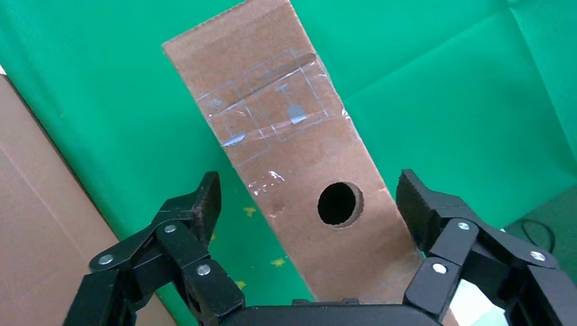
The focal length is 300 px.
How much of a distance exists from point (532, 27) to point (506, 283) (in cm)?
43.1

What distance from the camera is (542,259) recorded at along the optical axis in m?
0.093

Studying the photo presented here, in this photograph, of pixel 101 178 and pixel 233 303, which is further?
pixel 101 178

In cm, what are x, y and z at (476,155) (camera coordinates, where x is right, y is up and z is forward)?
(25.5, 1.5, 40.1)

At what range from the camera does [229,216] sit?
366mm

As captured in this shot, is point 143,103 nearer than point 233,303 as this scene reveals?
No

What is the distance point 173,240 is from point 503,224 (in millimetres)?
480

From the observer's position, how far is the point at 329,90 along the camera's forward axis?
12.1 cm

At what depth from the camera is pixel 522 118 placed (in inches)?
15.80

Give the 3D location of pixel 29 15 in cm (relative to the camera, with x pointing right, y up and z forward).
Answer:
(-26.5, 15.5, 30.0)

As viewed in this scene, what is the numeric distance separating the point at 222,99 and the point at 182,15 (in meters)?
0.258

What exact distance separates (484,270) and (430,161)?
0.315 metres

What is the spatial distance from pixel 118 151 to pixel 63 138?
5.7cm

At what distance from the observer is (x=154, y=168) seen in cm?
34.3

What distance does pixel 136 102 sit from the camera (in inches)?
12.93

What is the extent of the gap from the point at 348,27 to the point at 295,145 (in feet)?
0.920

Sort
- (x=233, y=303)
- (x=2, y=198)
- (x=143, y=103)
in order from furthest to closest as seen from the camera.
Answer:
(x=143, y=103)
(x=2, y=198)
(x=233, y=303)

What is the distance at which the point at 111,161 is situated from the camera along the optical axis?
0.335 metres

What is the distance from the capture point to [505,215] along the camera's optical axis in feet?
1.388

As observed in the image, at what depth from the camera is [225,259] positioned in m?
0.374

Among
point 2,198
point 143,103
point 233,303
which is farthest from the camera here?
point 143,103

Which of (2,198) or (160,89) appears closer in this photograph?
(2,198)

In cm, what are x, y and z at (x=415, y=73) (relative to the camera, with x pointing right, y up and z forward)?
(15.8, 11.7, 36.9)
